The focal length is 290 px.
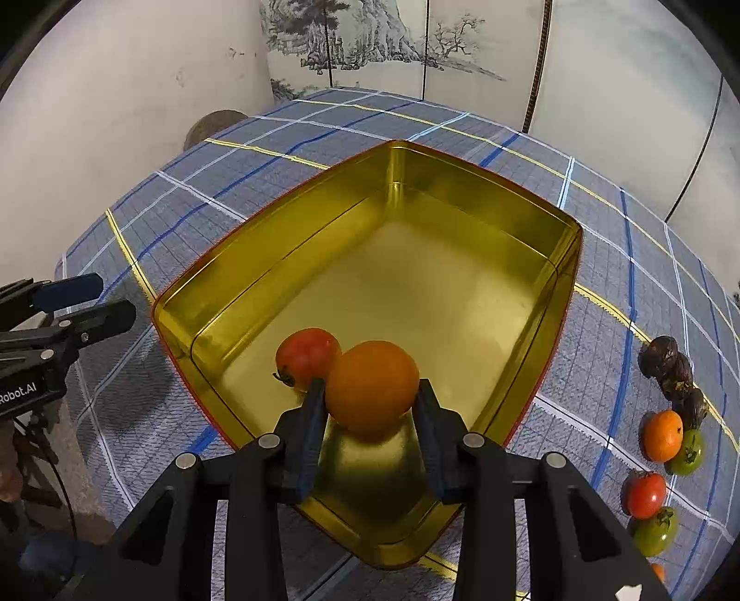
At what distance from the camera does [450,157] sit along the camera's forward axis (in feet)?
0.65

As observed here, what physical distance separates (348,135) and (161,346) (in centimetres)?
33.7

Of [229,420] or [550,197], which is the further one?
[550,197]

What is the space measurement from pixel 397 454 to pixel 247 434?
78 millimetres

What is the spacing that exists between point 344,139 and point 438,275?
25.5 cm

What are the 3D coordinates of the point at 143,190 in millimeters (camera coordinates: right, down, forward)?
(-348, -191, 308)

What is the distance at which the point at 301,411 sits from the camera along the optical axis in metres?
0.09

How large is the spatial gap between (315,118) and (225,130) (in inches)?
7.02

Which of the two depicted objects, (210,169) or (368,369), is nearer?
(368,369)

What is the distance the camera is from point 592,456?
11.7 cm

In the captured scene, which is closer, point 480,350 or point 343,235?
point 480,350

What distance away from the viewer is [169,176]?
1.036 feet

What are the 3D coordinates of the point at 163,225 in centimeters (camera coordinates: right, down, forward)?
(-22.6, -9.8, 24.6)

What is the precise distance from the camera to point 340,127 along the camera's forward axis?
0.35 meters

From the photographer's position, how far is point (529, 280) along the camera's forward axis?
189 mm

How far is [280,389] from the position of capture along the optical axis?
152mm

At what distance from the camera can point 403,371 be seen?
0.339ft

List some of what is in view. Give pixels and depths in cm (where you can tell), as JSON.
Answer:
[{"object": "tin", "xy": [569, 259]}, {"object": "orange", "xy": [373, 384], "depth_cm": 9.9}]
